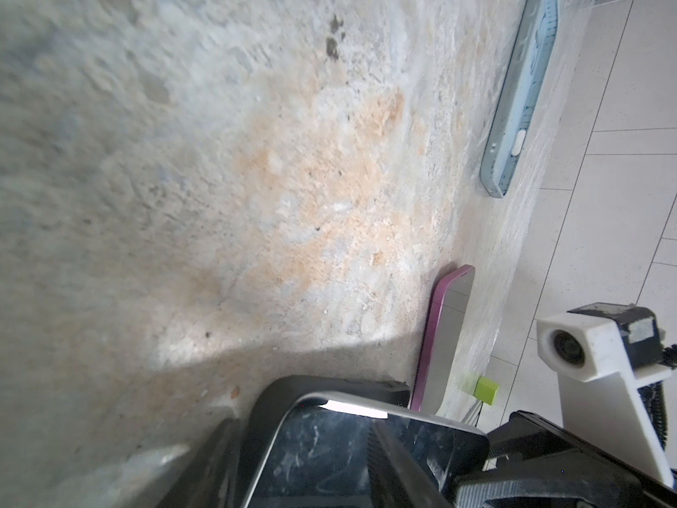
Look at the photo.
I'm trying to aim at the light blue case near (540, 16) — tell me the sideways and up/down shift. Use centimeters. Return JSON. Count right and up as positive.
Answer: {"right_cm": 18.4, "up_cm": 15.3}
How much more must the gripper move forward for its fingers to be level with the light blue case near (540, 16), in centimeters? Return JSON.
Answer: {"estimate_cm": 21.2}
